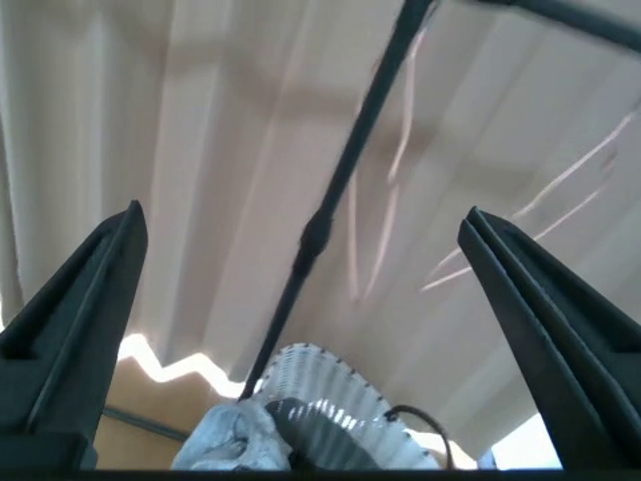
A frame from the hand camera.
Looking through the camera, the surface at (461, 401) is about 120.4 cm away.
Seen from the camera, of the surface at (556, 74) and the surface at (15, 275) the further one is the surface at (15, 275).
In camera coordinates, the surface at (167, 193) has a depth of 84.7 cm.
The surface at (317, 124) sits 75.9 cm from the camera.
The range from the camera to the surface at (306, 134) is 77.0 cm.
